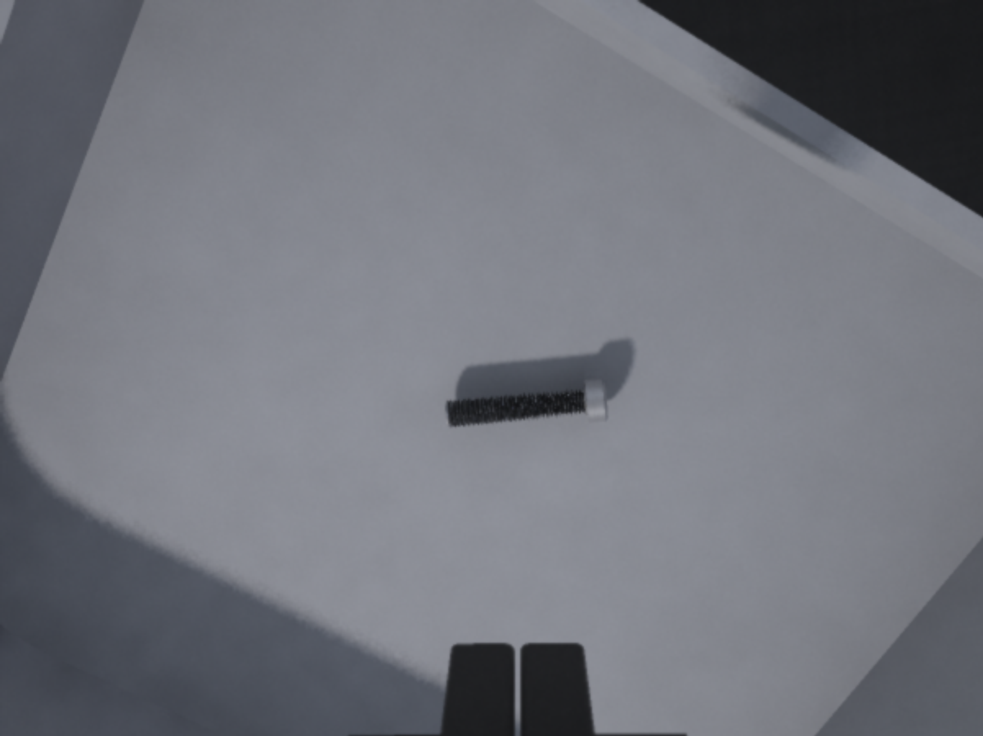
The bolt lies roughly 10 centimeters from the fingertips.
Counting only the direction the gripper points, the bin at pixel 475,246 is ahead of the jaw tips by 11 centimeters.
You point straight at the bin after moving 1 centimeter left and 5 centimeters up.
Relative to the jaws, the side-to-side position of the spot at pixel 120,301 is 11 centimeters left.
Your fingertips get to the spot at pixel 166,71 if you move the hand 9 centimeters left, 10 centimeters up and 11 centimeters forward.
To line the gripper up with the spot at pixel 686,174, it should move 4 centimeters right and 7 centimeters up.
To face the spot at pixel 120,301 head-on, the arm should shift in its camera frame up.
